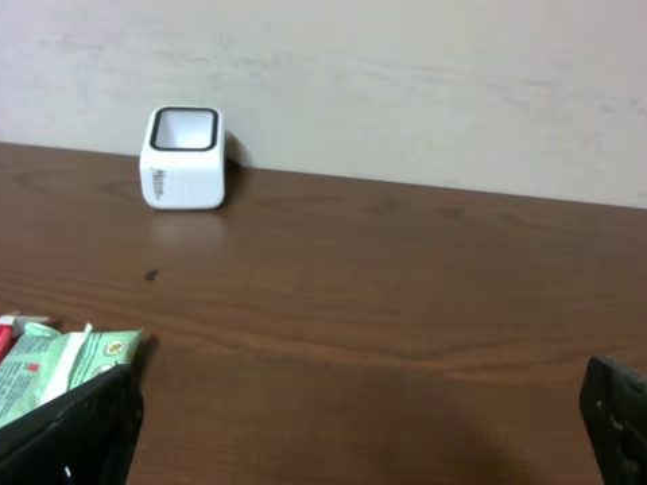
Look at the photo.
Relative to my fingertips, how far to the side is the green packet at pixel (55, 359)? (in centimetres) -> Left by 18.5 cm
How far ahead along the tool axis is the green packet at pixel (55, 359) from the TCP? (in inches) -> 5.5 in
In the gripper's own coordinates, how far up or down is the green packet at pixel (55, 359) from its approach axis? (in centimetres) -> Down by 10.7 cm
